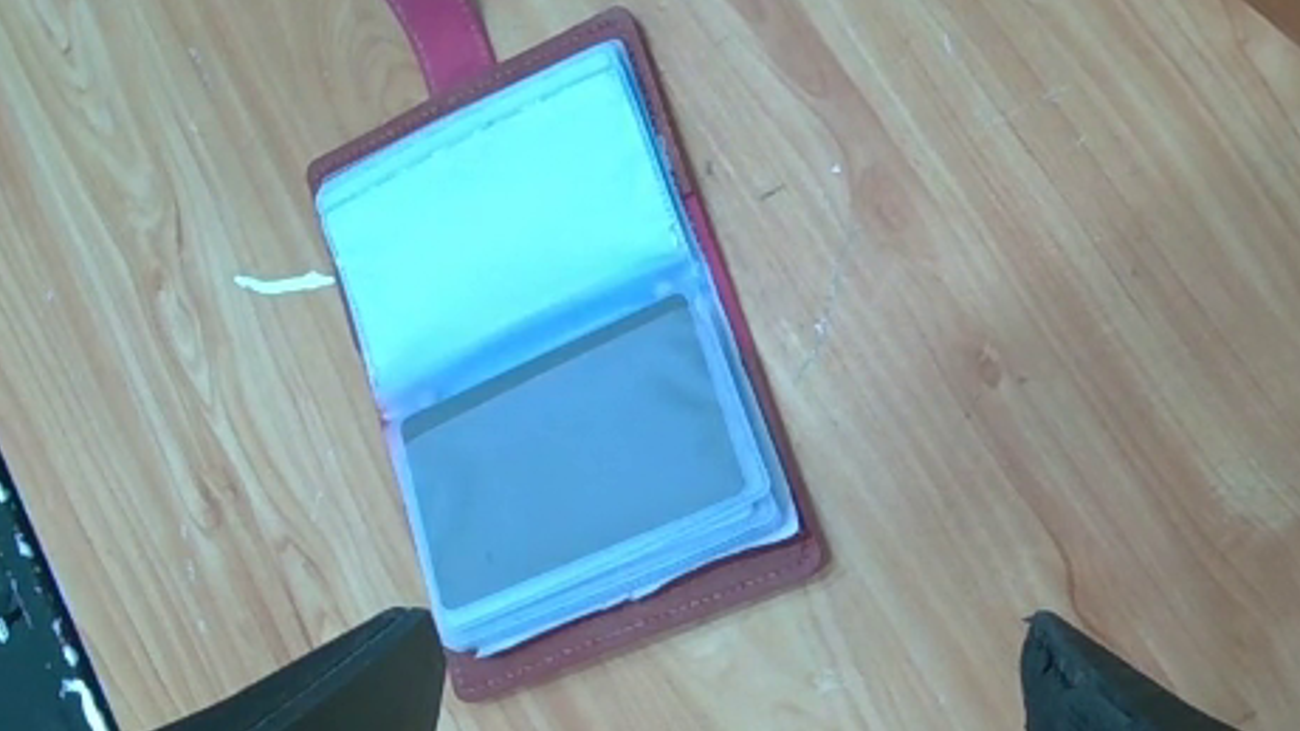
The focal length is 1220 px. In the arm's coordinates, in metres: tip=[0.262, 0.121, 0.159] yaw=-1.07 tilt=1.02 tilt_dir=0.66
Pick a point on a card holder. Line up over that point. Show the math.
Card holder: at (562, 359)
Spot straight below the gripper: (890, 641)
Gap right in the picture ≈ -0.081 m
Gap up in the picture ≈ 0.069 m
Picture right, in the arm's axes = (cos(yaw), sin(yaw)) = (cos(-1.07), sin(-1.07)) = (0.480, -0.877)
Picture up, in the arm's axes = (-sin(yaw), cos(yaw)) = (0.877, 0.480)
Move = gap right × picture right + gap up × picture up = -0.081 × (0.480, -0.877) + 0.069 × (0.877, 0.480) = (0.022, 0.104) m
New position = tip + move = (0.262, 0.121) + (0.022, 0.104) = (0.284, 0.225) m
Length of the move = √(0.022² + 0.104²) = 0.106 m
Lined up before moving (within 0.02 m)? 0.106 ≥ 0.02, so no
